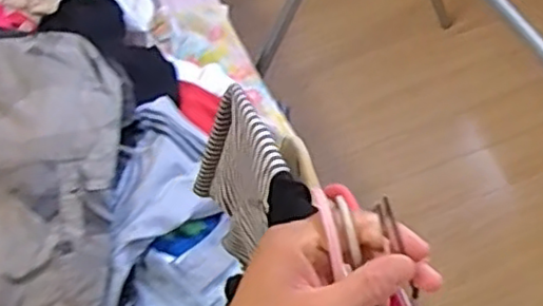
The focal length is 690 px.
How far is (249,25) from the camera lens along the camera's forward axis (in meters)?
1.856

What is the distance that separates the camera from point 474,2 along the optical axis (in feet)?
6.305

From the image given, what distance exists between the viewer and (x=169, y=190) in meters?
1.042

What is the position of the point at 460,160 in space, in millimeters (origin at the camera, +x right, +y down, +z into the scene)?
(487, 20, 1758)

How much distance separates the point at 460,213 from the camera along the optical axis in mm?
1664

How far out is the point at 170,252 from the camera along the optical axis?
106.4 centimetres

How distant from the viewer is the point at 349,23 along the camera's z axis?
6.690 feet

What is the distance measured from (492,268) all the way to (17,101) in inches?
43.05

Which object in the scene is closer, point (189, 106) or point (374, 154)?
point (189, 106)

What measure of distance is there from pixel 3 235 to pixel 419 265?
68.9 centimetres

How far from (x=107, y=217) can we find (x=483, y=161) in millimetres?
1085

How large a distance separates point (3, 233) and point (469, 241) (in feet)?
3.520

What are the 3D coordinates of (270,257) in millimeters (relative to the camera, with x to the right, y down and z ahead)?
(0, 57, 379)

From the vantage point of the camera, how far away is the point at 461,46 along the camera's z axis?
1908mm

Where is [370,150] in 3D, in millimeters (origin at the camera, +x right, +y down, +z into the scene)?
(259, -7, 1789)

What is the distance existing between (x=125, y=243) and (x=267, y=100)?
1.442ft

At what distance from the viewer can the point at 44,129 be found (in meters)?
0.955

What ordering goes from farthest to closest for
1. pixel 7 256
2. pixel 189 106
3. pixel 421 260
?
pixel 189 106 → pixel 7 256 → pixel 421 260

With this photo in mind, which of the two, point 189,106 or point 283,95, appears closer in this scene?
point 189,106

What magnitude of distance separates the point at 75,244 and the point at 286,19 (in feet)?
2.773

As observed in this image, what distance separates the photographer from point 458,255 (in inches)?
62.46

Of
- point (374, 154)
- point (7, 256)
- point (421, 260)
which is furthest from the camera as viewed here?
point (374, 154)

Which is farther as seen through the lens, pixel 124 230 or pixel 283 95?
pixel 283 95
